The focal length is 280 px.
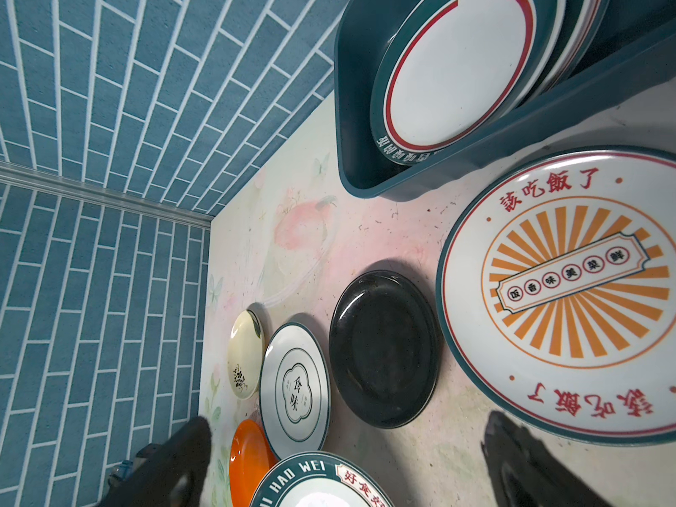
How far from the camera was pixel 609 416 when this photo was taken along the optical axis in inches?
6.71

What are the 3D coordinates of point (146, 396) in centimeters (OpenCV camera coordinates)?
(-47.6, 33.4, 70.3)

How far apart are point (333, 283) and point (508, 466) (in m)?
0.329

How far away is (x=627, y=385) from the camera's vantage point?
17.1 cm

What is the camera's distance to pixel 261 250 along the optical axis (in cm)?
58.3

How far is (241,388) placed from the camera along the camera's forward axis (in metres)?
0.536

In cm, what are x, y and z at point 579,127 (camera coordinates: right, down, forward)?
(18.3, -8.9, 21.7)

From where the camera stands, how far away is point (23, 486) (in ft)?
1.772

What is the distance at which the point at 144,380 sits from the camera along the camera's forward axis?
0.709 metres

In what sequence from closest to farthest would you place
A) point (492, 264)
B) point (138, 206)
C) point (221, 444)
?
1. point (492, 264)
2. point (221, 444)
3. point (138, 206)

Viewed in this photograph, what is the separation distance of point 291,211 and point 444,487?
42.1cm

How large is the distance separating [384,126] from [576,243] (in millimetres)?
204

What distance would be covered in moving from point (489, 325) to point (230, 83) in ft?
1.693

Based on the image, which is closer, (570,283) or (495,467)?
(495,467)

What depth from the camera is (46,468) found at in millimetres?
566

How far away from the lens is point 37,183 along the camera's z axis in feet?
2.208

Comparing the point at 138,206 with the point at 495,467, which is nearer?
the point at 495,467

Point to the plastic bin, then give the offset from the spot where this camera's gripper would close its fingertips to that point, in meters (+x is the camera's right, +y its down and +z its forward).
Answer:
(404, 186), offset (0.060, -0.109, 0.165)
